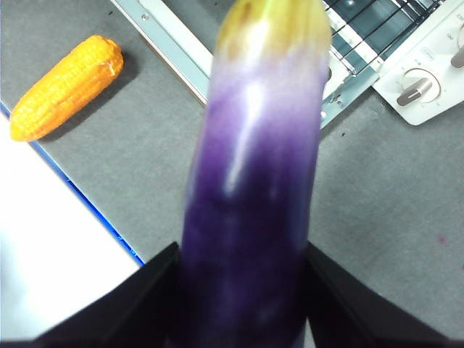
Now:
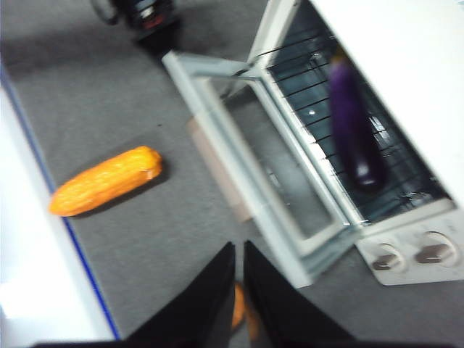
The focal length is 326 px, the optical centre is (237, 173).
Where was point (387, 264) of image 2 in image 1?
[417, 90]
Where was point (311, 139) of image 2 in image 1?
out of view
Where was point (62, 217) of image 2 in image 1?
[31, 143]
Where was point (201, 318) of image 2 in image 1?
on the gripper
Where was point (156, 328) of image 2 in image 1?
on the gripper
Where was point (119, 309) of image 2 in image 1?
[126, 223]
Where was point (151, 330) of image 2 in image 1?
on the gripper
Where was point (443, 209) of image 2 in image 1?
out of view
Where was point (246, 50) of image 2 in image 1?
out of view
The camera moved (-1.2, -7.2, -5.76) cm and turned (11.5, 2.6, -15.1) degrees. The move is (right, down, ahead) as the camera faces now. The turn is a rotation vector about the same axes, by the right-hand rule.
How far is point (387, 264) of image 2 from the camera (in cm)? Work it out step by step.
Match in image 1: (417, 90)
Lens distortion: small
Without the rotation = (417, 90) rotated by (-11.5, -2.6, 15.1) degrees = (402, 203)
Parallax in y = 203 − 264 = -61 px
Pixels from centre = 203 − 173 = 30 px
Depth = (focal length × move down − pixels from centre × move ahead) / parallax = (326 × (-7.2) − 30 × (-5.76)) / (-61) = (-2347.2 − (-172.8)) / (-61) = -2174.4 / (-61) = 35.6 cm
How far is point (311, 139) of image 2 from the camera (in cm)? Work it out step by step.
Match in image 1: out of view, so can't triangulate
Estimated depth ≈ 44.6 cm
